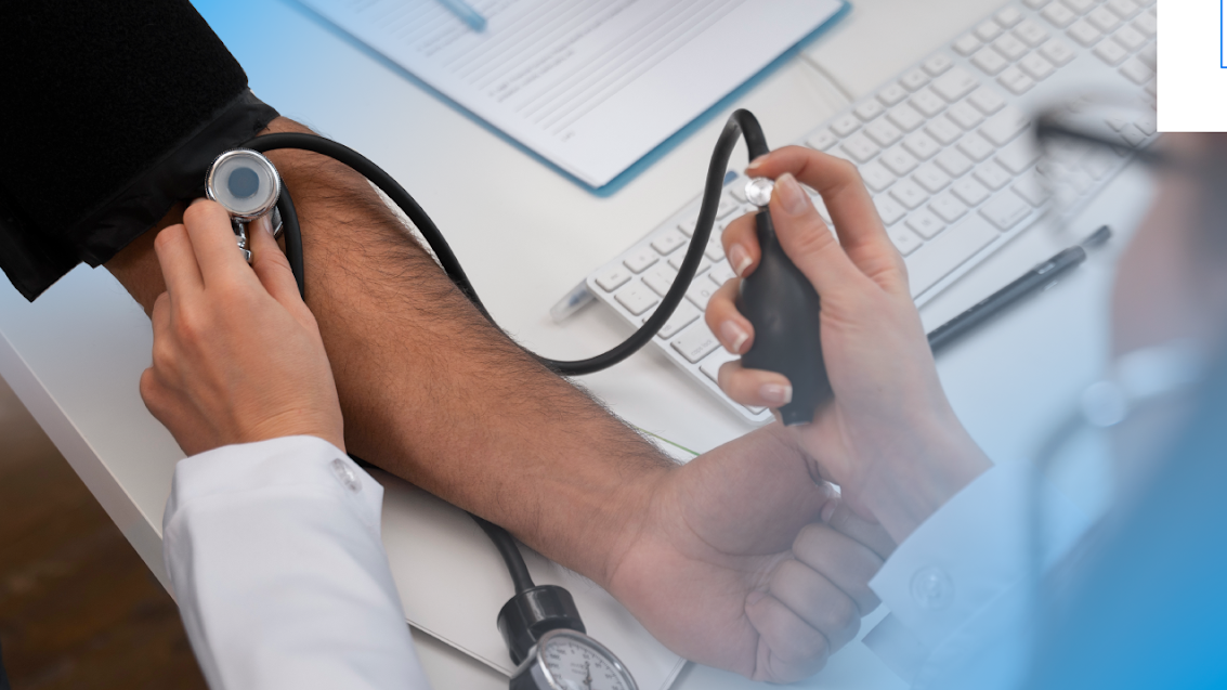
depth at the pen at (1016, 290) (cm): 57.3
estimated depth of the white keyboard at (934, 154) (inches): 26.1
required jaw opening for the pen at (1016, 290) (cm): 1.0
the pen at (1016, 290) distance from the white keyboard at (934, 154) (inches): 4.8
